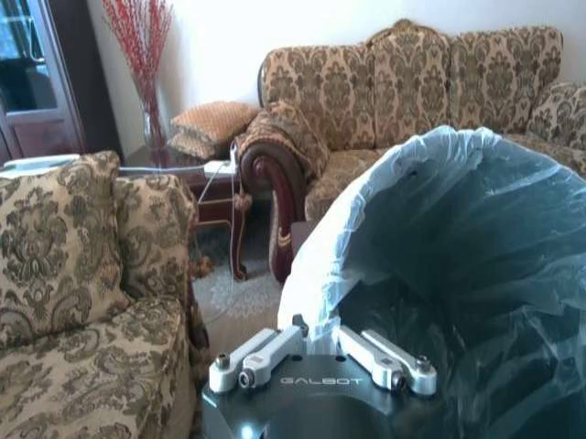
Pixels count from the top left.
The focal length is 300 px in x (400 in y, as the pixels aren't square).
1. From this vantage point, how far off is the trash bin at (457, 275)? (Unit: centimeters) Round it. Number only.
27
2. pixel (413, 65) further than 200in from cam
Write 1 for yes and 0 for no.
0
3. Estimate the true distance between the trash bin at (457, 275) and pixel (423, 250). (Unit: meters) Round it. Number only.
0.04
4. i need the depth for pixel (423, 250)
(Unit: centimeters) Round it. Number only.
26
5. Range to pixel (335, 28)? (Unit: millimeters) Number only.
2144
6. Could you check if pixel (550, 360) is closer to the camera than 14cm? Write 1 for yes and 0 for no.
0
